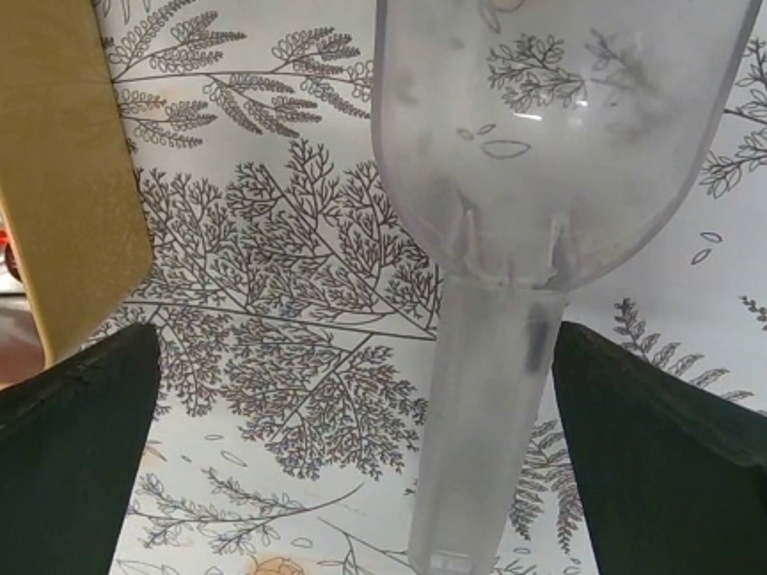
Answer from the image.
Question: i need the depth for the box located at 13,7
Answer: Depth: 13.6 centimetres.

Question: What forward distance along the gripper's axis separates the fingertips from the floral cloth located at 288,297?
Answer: Around 3.2 centimetres forward.

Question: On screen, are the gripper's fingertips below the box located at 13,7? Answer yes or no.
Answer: Yes.

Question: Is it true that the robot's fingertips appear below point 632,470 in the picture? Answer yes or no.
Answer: No.

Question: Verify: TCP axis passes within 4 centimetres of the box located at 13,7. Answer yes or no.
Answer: no

